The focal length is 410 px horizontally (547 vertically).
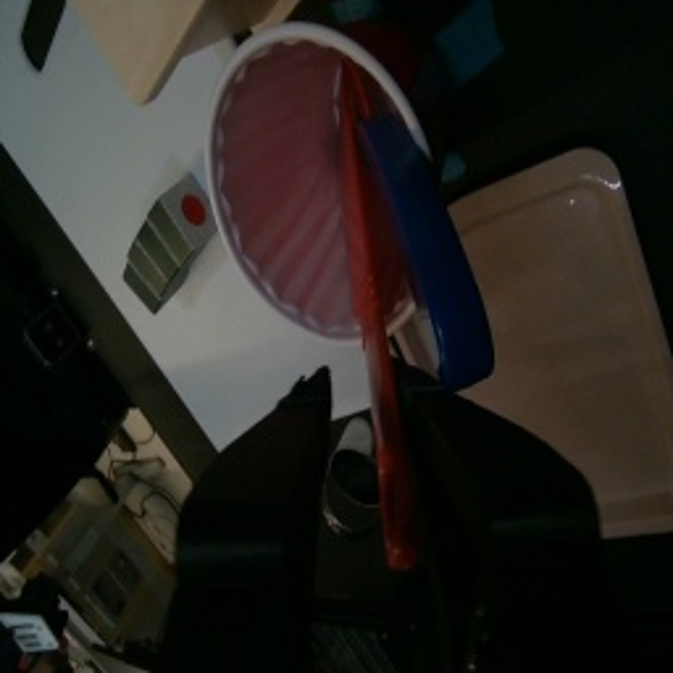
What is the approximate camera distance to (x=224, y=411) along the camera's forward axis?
1.392ft

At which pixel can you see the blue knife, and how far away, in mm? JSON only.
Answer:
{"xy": [437, 264], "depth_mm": 114}

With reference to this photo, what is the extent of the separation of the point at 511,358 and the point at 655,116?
0.124 m

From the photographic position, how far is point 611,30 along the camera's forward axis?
0.183 m

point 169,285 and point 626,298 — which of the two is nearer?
point 626,298

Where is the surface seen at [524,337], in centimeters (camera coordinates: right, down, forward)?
(11.8, 0.0, 26.1)

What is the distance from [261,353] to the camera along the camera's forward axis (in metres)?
0.362

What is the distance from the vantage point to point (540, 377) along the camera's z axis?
0.880 ft

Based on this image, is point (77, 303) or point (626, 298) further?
point (77, 303)

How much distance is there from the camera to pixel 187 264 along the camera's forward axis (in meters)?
0.314

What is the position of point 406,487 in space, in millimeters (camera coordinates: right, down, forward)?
(16, 27, 100)

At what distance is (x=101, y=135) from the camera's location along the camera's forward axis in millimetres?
319

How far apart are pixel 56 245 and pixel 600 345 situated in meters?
0.479

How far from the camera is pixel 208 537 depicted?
7.0 centimetres

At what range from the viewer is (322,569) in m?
0.495

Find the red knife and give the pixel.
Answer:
[366,264]

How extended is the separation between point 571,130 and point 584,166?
15 millimetres

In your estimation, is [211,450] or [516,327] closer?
[516,327]

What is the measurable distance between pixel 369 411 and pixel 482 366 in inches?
9.06
